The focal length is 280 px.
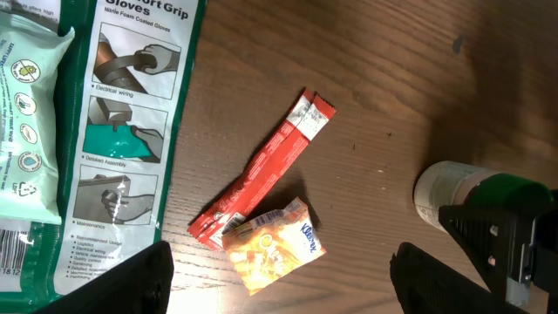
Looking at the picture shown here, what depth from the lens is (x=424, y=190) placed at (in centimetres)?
27.4

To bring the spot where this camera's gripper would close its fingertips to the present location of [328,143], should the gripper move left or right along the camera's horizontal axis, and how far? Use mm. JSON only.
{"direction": "right", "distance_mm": 43}

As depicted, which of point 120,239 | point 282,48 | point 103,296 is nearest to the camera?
point 103,296

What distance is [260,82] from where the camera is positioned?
0.755ft

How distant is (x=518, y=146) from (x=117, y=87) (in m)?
0.399

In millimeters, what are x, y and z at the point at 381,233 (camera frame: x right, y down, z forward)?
(101, 77, 286)

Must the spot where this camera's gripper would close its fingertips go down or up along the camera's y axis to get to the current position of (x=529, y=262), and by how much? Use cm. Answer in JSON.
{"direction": "down", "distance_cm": 2.9}

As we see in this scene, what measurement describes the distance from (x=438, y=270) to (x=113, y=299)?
3.15 inches

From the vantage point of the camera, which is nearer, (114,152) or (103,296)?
(103,296)

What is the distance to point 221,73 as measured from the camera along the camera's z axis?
0.726 ft

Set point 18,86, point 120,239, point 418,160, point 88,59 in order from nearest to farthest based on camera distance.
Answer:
point 18,86 → point 88,59 → point 120,239 → point 418,160

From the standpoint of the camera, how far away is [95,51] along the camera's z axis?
182 mm

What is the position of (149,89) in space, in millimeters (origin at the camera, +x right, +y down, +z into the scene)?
(-92, -47, 196)

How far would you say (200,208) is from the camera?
0.234m

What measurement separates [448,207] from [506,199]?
3.9 centimetres

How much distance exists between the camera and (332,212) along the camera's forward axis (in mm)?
267

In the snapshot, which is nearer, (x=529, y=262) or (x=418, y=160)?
(x=529, y=262)

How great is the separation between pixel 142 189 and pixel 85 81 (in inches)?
3.18

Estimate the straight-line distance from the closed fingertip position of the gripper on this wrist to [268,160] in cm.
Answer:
13.8

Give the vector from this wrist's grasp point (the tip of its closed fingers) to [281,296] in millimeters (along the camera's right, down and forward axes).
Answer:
(1, 98, 172)

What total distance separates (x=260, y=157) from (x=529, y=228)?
178 mm

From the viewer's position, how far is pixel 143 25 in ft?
0.618

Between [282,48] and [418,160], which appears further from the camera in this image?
[418,160]

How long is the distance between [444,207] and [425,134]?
8.0 centimetres

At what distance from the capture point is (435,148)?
0.286 m

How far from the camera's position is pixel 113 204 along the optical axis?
20.0 cm

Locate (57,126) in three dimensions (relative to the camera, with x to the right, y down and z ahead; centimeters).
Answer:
(-14.9, -2.0, 18.6)
